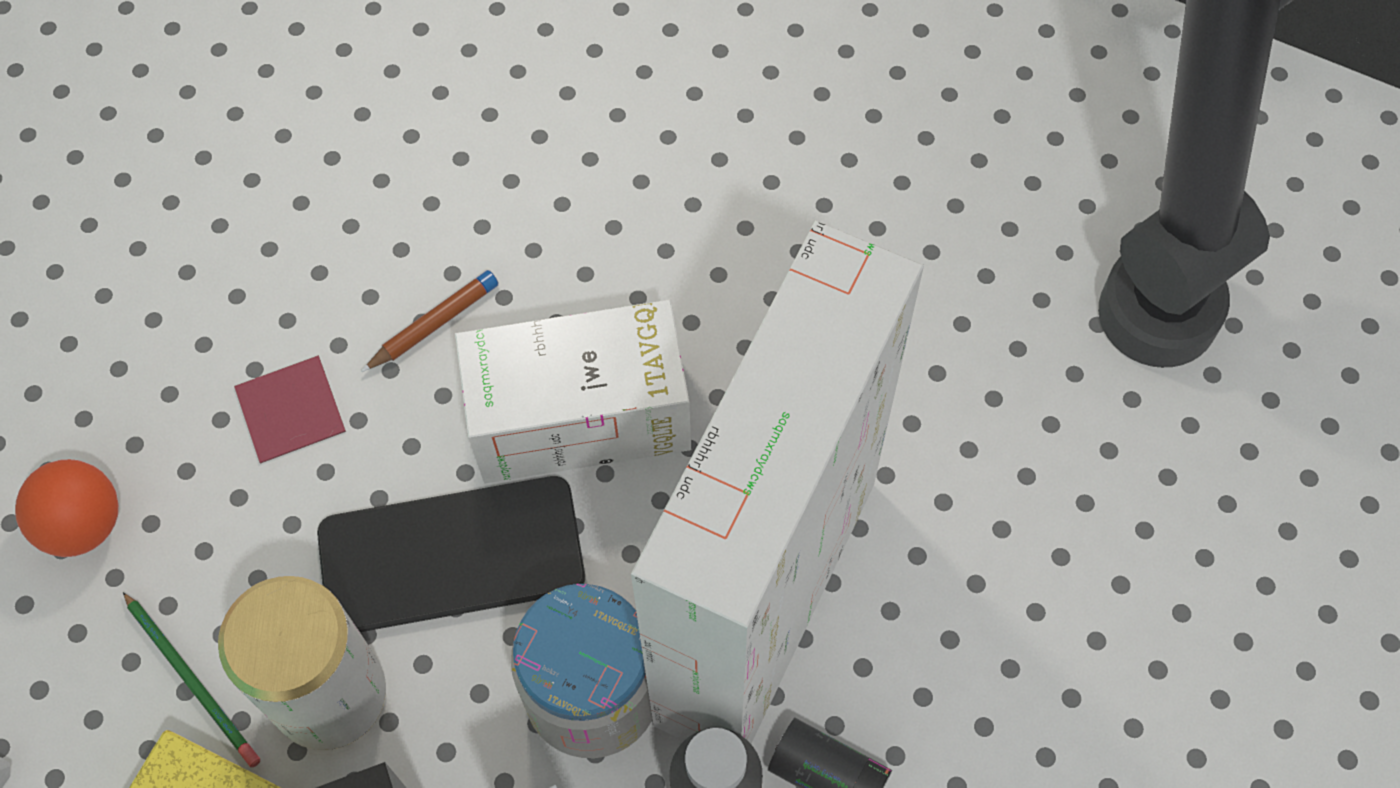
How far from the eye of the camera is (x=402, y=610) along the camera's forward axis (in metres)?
1.02

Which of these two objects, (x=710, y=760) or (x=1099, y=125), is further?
(x=1099, y=125)

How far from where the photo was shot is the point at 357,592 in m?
1.02

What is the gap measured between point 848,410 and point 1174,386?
385mm

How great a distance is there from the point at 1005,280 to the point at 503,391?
0.33m

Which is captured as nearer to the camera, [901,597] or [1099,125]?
[901,597]

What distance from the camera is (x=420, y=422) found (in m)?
1.07

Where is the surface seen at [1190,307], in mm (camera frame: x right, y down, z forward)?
(277, -49, 995)

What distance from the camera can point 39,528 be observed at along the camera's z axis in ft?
3.27

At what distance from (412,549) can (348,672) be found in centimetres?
13.2

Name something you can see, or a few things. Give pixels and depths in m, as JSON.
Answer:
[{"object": "ball", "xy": [66, 508], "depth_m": 0.996}, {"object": "jar", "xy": [582, 671], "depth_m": 0.912}]

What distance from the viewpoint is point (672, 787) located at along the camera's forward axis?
89.5 cm

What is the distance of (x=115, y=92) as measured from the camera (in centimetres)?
117.1

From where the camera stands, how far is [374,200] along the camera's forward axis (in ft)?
3.73

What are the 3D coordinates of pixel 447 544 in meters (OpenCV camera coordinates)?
(-0.148, 0.088, 1.033)

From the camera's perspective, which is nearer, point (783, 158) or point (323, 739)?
point (323, 739)

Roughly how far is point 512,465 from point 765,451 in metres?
0.31

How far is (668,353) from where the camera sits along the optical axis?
1.01 meters
